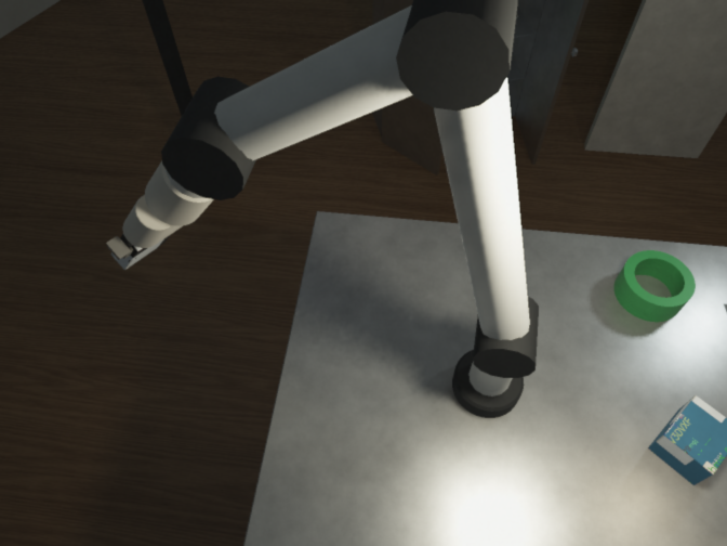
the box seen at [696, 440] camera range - 0.774 m
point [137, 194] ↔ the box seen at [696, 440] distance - 1.995 m
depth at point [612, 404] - 0.862 m
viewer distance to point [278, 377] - 1.762 m
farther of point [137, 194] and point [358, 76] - point [137, 194]
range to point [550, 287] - 0.979 m
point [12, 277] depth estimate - 1.980 m
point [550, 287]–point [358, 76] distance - 0.656 m
